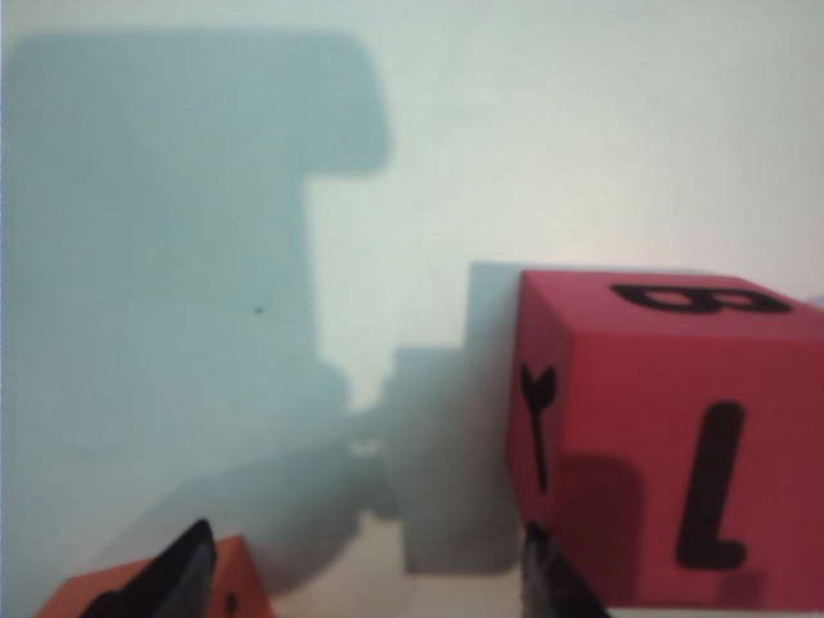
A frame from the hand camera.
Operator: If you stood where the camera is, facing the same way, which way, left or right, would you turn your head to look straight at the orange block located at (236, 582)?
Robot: left
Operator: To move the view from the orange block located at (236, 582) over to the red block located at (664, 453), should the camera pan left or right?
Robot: right
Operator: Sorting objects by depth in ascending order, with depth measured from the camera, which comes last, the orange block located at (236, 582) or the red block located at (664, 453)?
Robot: the orange block
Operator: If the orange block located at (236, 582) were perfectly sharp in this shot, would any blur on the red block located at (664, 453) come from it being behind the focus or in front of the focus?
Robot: in front of the focus
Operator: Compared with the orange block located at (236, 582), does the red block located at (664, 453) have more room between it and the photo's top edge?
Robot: no
